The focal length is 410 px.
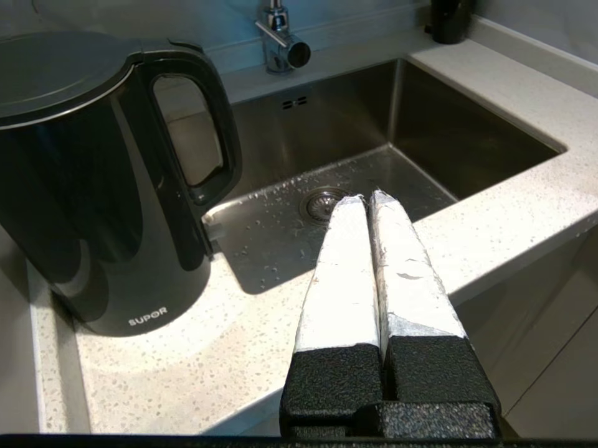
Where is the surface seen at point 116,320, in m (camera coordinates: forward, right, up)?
(0.372, -0.162, -0.086)

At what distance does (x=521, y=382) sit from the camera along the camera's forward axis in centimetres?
87.3

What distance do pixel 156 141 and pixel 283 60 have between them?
0.45m

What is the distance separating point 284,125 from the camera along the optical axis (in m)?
0.79

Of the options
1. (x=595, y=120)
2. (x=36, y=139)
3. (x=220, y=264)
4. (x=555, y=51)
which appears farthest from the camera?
(x=555, y=51)

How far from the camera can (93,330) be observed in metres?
0.39

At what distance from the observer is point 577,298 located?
649 millimetres

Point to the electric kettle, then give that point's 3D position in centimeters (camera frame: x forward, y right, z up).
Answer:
(68,187), at (27.7, -15.1, 2.4)

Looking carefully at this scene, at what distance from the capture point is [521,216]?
18.52 inches

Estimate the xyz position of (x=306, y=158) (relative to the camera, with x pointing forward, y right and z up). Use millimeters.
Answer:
(858, 17, 138)

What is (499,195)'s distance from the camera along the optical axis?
19.64 inches

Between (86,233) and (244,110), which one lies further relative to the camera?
(244,110)

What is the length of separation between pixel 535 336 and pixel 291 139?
631mm

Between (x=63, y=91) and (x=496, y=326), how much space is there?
0.66 metres

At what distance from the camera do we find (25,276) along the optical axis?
0.38m

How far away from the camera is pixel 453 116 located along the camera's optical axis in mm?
745

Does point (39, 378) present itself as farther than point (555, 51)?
No

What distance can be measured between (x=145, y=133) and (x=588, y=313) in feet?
2.37
